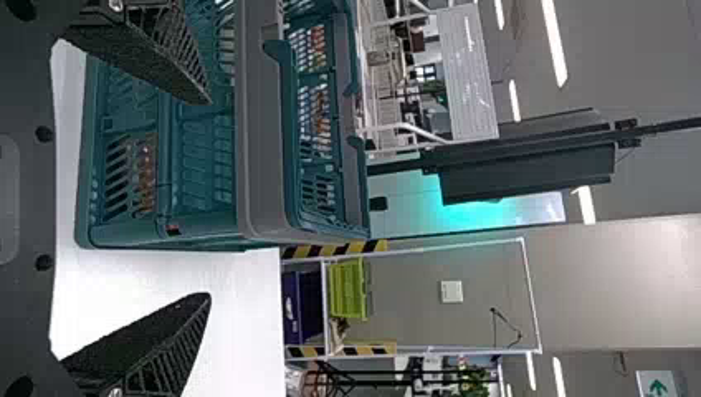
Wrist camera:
Identify whichever of the spot at (639, 364) and the spot at (371, 326) lies farther from the camera.
[A] the spot at (371, 326) [B] the spot at (639, 364)
Answer:
[B] the spot at (639, 364)
Does the camera see the spot at (678, 334) from a shorter distance than the spot at (323, 186)?
[A] No [B] Yes
Answer:
[A] No
How far is the spot at (318, 336) away from the spot at (323, 186)?
[A] 372 centimetres [B] 183 centimetres
Answer:
[B] 183 centimetres
What's the camera depth reading for the spot at (318, 336)?
[A] 124 centimetres [B] 222 centimetres [C] 399 centimetres
Answer:
[B] 222 centimetres
Quick check: how far is the spot at (371, 326) from the spot at (639, 364)?
[A] 473 centimetres [B] 898 centimetres [C] 249 centimetres [D] 131 centimetres
Answer:
[C] 249 centimetres
Which is further off, the spot at (475, 37) or the spot at (508, 66)?
[A] the spot at (508, 66) [B] the spot at (475, 37)
Answer:
[A] the spot at (508, 66)
